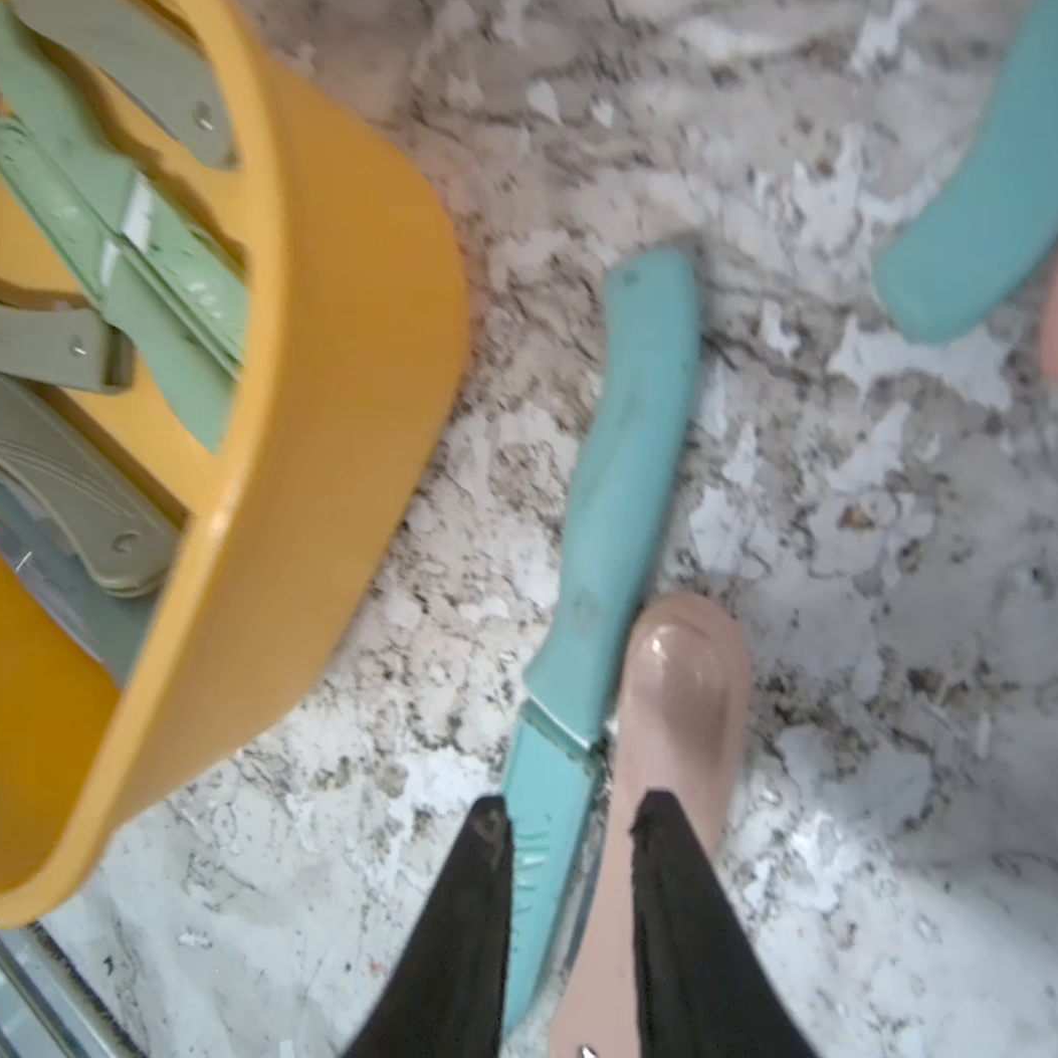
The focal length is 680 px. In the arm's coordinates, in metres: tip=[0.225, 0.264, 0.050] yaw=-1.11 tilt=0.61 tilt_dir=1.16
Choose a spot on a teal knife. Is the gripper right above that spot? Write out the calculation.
Teal knife: pixel (630, 435)
Where the gripper would land: (622, 755)
Gap right in the image ≈ 0.002 m
Gap up in the image ≈ 0.053 m
Image right, in the arm's axes = (cos(yaw), sin(yaw)) = (cos(-1.11), sin(-1.11)) = (0.445, -0.896)
Image up, in the arm's axes = (-sin(yaw), cos(yaw)) = (0.896, 0.445)
Move = gap right × image right + gap up × image up = 0.002 × (0.445, -0.896) + 0.053 × (0.896, 0.445) = (0.048, 0.022) m
Target = tip + move = (0.225, 0.264) + (0.048, 0.022) = (0.273, 0.286) m
Length of the move = √(0.048² + 0.022²) = 0.053 m
Lined up (within 0.02 m)? 0.053 ≥ 0.02, so no
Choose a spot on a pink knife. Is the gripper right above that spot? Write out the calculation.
Pink knife: pixel (682, 688)
Where the gripper would land: (622, 755)
Gap right in the image ≈ 0.011 m
Gap up in the image ≈ 0.013 m
Image right, in the arm's axes = (cos(yaw), sin(yaw)) = (cos(-1.11), sin(-1.11)) = (0.445, -0.896)
Image up, in the arm's axes = (-sin(yaw), cos(yaw)) = (0.896, 0.445)
Move = gap right × image right + gap up × image up = 0.011 × (0.445, -0.896) + 0.013 × (0.896, 0.445) = (0.017, -0.004) m
Target = tip + move = (0.225, 0.264) + (0.017, -0.004) = (0.242, 0.260) m
Length of the move = √(0.017² + (-0.004)²) = 0.017 m
Lined up (within 0.02 m)? 0.017 < 0.02, so yes
